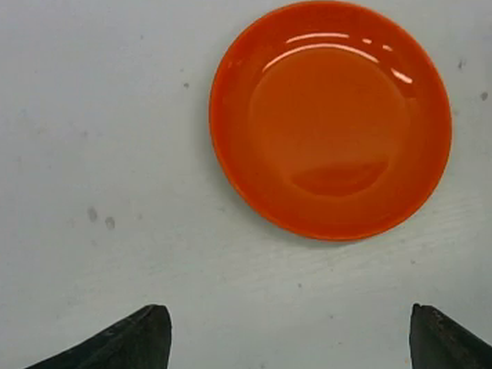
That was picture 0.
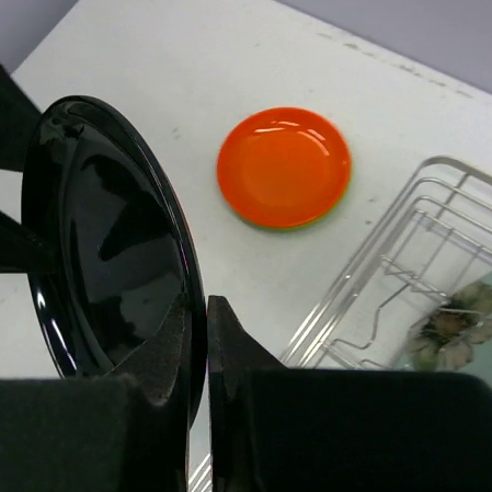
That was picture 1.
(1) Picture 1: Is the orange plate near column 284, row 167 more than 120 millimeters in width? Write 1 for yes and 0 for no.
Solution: 1
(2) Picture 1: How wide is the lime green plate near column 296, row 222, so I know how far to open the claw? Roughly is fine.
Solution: 150 millimeters
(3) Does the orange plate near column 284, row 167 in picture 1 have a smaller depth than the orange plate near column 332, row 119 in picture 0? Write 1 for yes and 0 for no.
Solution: 0
